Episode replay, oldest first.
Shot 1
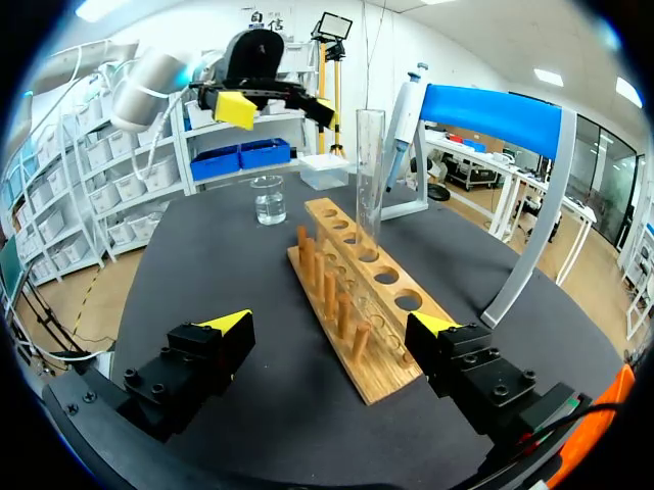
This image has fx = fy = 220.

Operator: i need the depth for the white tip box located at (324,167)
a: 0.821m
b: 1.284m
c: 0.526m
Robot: c
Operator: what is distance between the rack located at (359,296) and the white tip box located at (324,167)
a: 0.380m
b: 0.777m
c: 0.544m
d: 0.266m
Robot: a
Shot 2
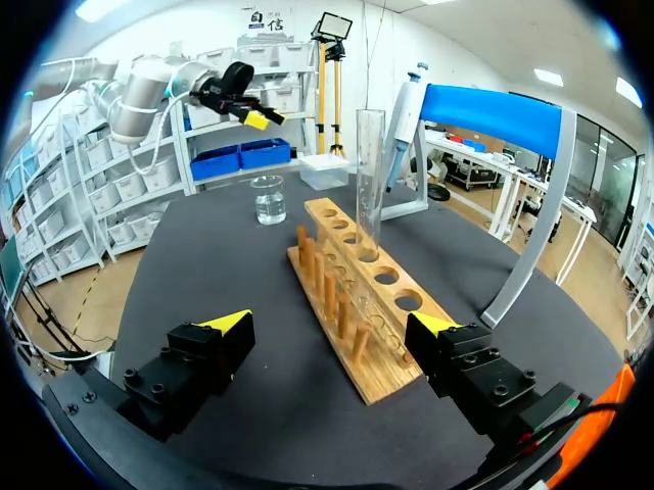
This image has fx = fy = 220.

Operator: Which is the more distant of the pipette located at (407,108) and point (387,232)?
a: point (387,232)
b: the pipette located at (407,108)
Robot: a
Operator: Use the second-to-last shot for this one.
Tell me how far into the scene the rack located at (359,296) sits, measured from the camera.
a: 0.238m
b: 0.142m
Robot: a
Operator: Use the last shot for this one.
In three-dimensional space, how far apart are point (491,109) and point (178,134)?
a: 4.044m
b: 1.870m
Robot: b
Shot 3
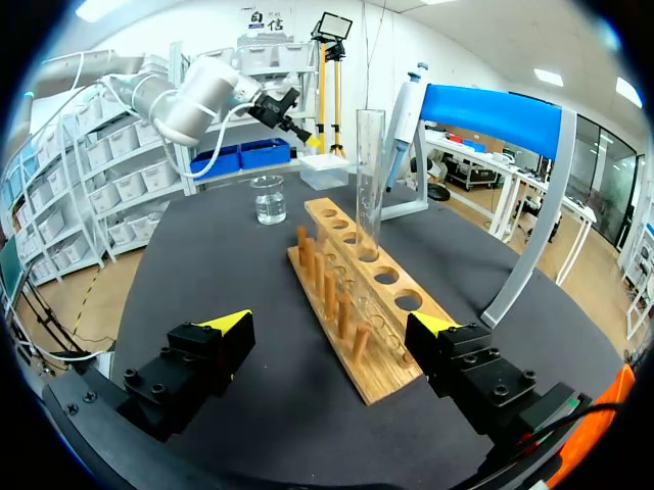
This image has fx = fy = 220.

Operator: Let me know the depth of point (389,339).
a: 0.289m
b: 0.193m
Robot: b
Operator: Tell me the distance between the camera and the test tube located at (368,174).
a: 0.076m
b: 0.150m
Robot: b
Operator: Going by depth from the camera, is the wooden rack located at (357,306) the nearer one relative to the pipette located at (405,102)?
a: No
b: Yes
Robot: b
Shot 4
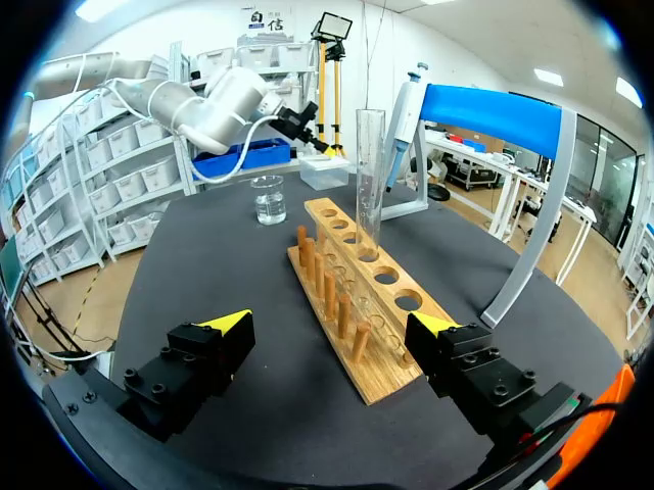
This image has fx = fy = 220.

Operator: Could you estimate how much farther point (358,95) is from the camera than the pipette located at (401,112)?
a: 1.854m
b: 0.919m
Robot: a
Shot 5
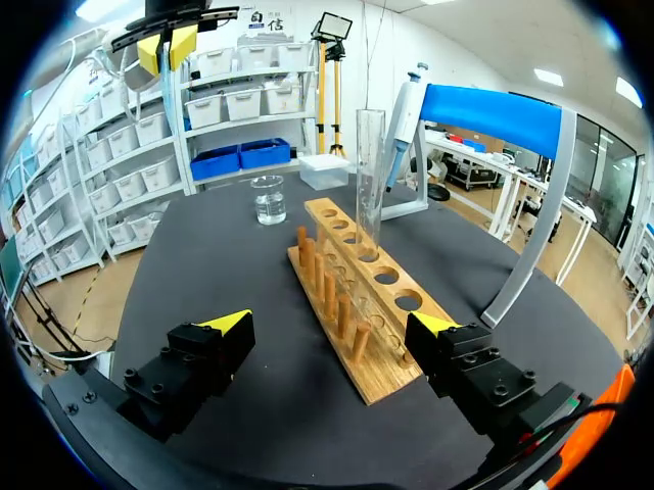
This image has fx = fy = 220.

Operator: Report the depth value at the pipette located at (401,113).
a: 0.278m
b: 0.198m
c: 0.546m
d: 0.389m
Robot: a
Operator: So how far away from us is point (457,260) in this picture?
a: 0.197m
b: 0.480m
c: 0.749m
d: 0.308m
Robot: d
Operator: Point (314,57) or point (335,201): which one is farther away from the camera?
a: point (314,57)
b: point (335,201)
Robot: a
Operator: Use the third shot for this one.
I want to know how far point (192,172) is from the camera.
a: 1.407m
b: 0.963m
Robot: a
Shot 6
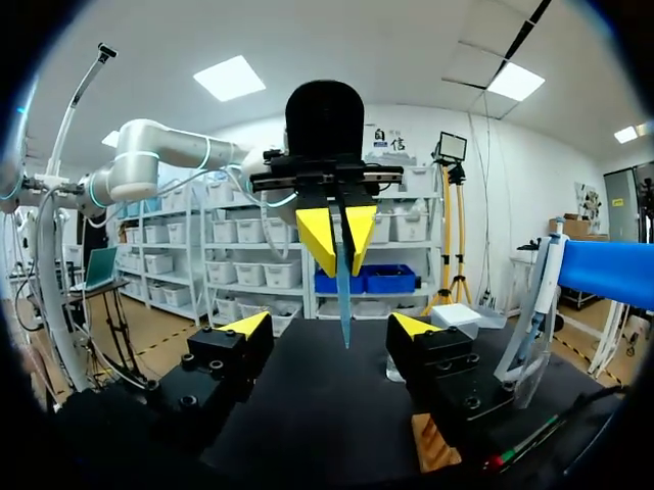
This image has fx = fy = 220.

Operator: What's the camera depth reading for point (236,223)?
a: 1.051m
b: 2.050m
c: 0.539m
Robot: b
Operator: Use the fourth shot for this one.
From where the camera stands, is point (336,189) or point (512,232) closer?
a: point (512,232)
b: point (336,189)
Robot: b
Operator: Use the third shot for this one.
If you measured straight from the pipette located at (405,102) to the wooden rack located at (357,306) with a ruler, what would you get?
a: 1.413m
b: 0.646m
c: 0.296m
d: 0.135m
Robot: c
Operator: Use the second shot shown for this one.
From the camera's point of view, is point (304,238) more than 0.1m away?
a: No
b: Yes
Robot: b
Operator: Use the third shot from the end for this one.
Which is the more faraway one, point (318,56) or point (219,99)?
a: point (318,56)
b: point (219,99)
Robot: a
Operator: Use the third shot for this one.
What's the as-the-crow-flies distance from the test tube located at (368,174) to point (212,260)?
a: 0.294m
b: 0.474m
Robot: a
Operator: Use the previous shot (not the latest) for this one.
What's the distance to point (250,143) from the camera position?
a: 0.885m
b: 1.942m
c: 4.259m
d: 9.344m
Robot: b
